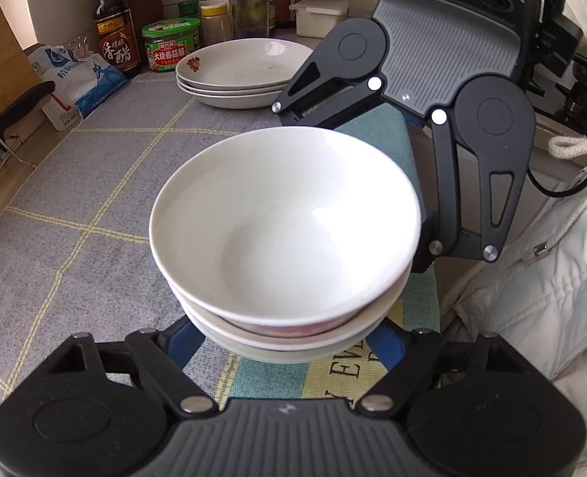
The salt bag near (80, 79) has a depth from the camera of 0.328 meters.
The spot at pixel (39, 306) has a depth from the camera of 0.171 meters.
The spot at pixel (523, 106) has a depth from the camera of 0.098 meters.
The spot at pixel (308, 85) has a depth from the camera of 0.164 meters.
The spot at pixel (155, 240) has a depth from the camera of 0.104 meters.
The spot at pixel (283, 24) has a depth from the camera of 0.600 meters.
